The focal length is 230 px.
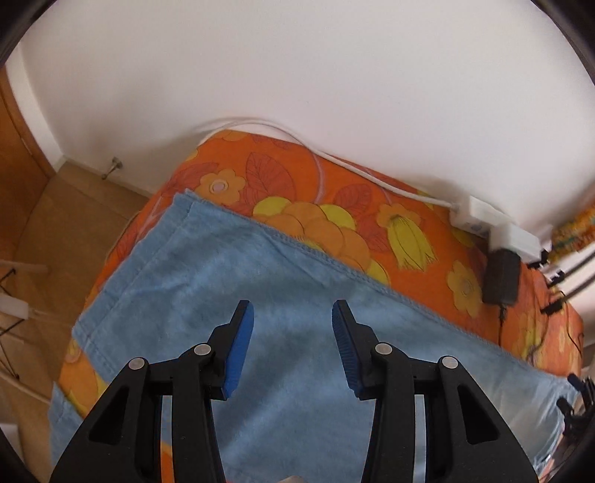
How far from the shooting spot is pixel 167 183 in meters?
0.252

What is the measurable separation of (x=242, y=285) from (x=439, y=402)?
0.169 meters

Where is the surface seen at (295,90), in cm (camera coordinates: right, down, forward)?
(0.3, -19.5, 23.8)

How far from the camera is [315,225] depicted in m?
0.232

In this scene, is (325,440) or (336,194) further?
(336,194)

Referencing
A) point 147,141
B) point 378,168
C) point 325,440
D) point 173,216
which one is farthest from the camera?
point 147,141

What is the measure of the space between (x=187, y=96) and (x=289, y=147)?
0.207 meters

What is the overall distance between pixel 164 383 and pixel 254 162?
0.260 m

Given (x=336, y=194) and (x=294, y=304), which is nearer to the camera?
(x=294, y=304)

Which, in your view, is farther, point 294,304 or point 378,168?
point 378,168

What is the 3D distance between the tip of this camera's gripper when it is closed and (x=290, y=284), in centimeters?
6.4

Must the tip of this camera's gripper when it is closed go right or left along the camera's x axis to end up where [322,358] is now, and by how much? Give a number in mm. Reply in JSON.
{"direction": "right", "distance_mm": 23}

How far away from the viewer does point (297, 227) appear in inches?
9.03

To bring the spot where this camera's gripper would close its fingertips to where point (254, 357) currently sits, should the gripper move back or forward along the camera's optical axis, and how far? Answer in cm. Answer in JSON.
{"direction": "forward", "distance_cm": 3.2}

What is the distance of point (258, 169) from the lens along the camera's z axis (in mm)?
263

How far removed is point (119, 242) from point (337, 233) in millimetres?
250

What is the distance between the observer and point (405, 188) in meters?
0.268

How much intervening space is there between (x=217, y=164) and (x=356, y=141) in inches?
7.22

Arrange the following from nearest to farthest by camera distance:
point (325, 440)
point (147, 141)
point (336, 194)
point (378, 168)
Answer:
1. point (325, 440)
2. point (336, 194)
3. point (378, 168)
4. point (147, 141)

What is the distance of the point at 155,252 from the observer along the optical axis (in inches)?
7.85

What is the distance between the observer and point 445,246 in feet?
0.759

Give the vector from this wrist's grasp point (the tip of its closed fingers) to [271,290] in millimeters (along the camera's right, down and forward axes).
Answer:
(-19, 2, 60)

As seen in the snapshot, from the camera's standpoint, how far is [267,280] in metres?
0.194

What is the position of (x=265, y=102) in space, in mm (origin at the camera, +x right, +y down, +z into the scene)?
(-39, -198, 267)

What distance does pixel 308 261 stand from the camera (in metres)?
0.206

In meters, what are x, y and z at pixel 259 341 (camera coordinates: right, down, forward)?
(-0.027, 0.076, 0.169)

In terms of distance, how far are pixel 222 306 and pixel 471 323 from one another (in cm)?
26.5
